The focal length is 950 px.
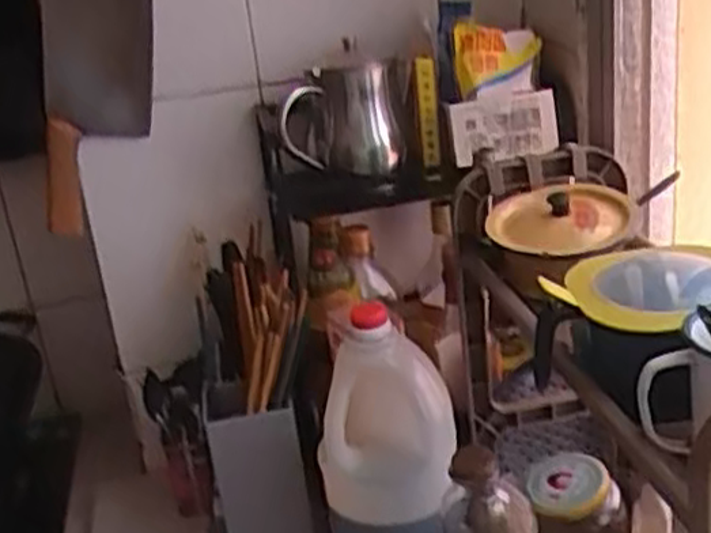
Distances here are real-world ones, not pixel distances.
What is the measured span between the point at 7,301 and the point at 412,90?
652mm

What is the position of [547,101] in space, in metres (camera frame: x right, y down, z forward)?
(0.174, -0.150, 0.868)

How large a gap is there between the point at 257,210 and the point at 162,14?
221mm

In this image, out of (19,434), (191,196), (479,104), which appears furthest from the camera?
(19,434)

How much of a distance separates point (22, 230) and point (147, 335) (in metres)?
0.30

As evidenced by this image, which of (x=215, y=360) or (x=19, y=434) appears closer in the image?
(x=215, y=360)

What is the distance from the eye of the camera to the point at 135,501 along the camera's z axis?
1087mm

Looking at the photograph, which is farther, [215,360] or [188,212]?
[188,212]

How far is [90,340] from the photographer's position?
1.30 metres

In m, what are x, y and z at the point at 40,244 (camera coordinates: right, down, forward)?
(-0.421, -0.030, 1.272)

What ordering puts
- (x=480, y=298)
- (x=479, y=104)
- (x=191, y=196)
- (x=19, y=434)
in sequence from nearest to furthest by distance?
(x=480, y=298) → (x=479, y=104) → (x=191, y=196) → (x=19, y=434)

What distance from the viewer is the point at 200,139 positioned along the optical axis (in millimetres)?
1003

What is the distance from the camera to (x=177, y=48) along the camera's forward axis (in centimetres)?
98.4

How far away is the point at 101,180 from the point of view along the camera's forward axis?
3.522ft

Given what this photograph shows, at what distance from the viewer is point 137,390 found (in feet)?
3.42

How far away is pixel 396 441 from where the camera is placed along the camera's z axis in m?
0.80

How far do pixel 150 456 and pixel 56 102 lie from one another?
16.29 inches

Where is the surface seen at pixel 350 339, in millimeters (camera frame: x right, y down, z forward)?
(-4, 59, 775)

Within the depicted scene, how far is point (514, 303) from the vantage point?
2.339ft

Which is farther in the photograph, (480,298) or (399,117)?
(399,117)

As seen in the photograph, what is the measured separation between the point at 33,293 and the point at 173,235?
0.34 metres

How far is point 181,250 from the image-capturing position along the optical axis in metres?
1.07

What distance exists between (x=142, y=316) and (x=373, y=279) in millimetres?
310
